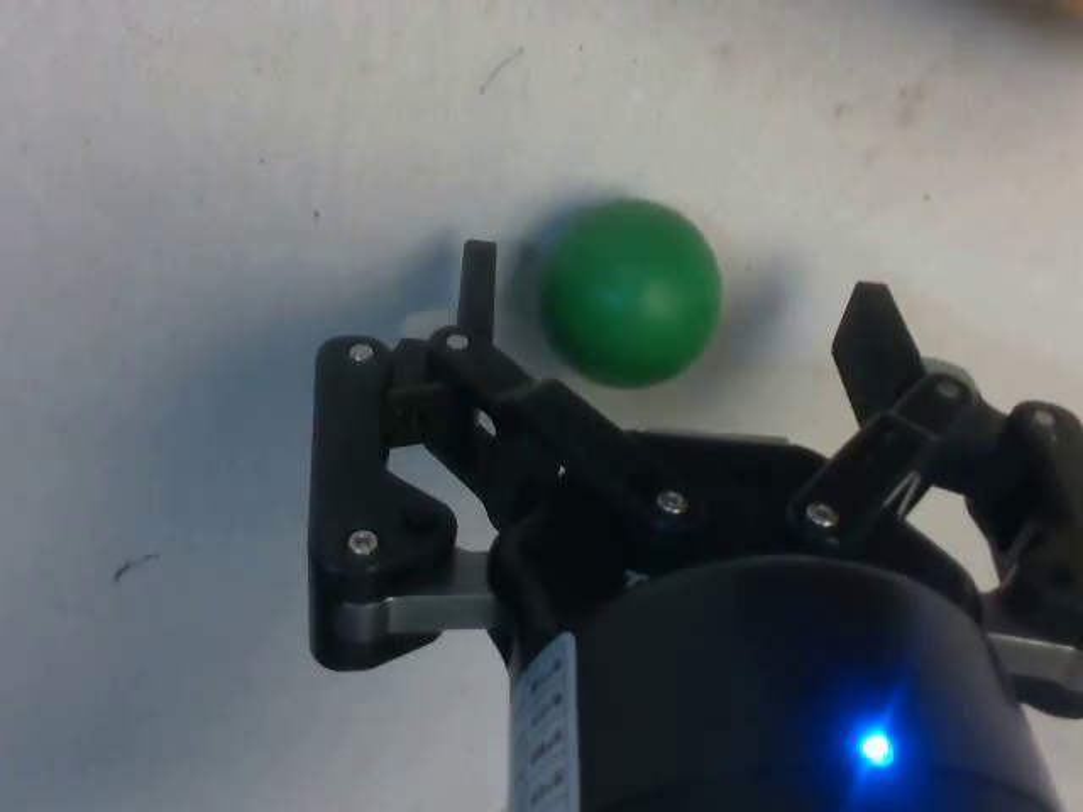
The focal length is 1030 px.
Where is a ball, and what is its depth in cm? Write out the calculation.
Pixel: (630, 293)
Endpoints: (630, 198), (630, 386)
Size in pixels = 386 − 198 = 188 px
Physical size ≈ 4.3 cm
Distance from the camera = focal length × physical size / size in pixels = 1030 × 4.3 / 188 = 23.6 cm
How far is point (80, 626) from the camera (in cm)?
30.7
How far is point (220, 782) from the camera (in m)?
0.36
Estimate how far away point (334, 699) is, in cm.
34.0
